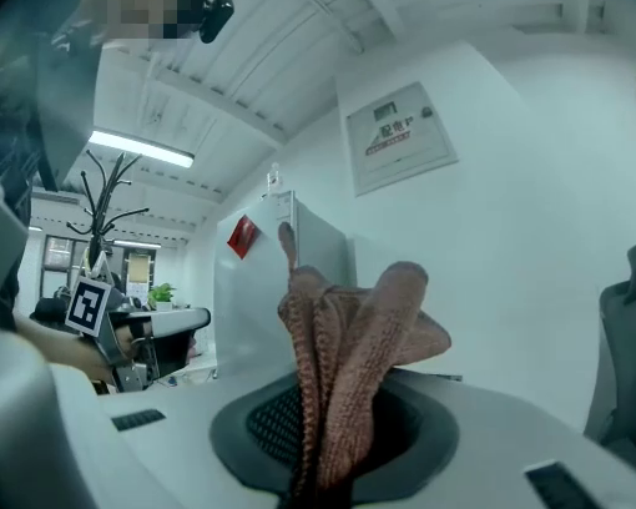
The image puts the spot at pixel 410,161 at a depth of 69.7 centimetres.
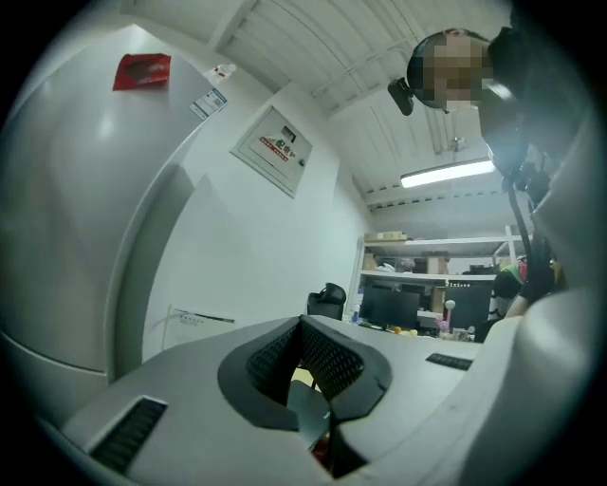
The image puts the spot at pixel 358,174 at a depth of 207.2 centimetres.
